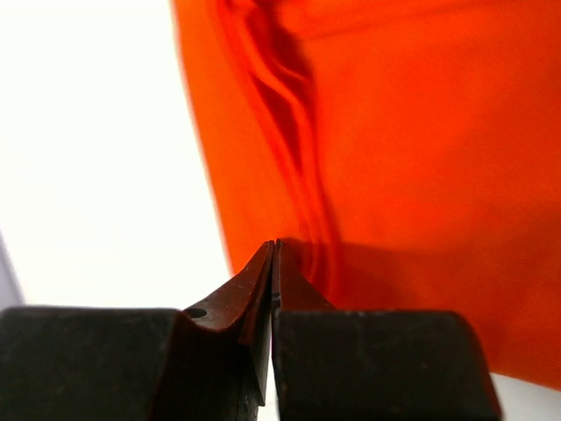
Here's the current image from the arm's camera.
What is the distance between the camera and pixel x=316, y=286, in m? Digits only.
0.15
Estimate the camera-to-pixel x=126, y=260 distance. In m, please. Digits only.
0.25
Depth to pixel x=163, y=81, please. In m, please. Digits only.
0.17
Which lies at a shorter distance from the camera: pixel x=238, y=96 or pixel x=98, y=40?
pixel x=238, y=96
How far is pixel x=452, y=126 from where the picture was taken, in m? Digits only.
0.10
